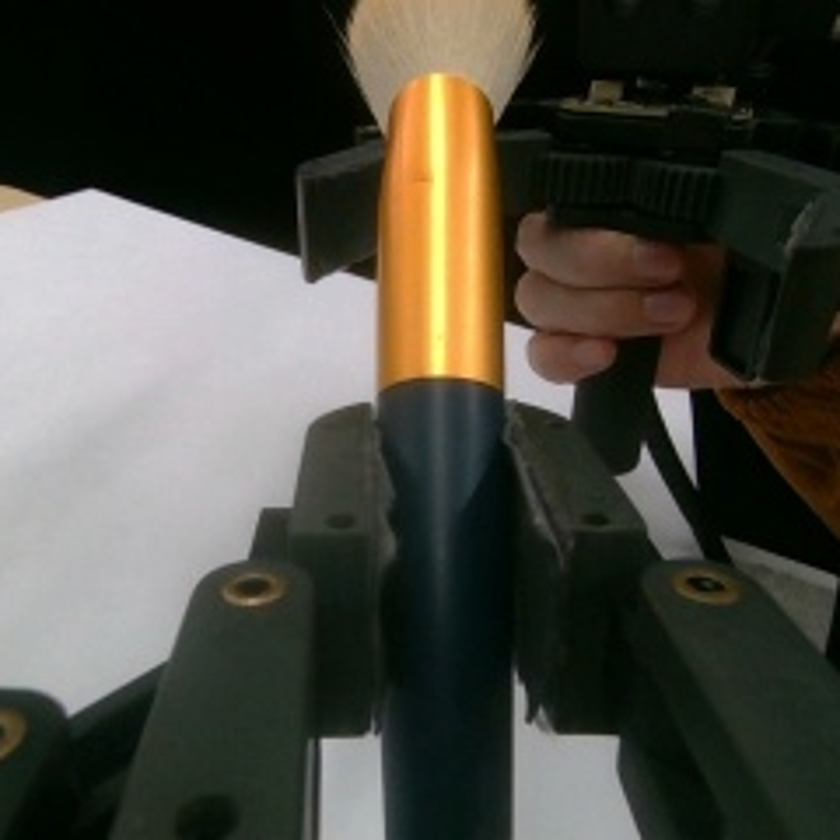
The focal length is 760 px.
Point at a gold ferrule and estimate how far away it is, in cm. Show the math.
Position in the image: (439, 271)
Endpoints: (379, 231), (502, 231)
Size in pixels = 502 − 379 = 123 px
Actual size ≈ 1.5 cm
Depth = focal length × actual size / size in pixels = 760 × 1.5 / 123 = 9.3 cm
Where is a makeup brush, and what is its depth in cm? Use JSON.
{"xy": [439, 50], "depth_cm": 10.3}
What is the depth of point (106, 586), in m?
0.263
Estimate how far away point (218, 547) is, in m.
0.293
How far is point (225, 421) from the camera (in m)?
0.372
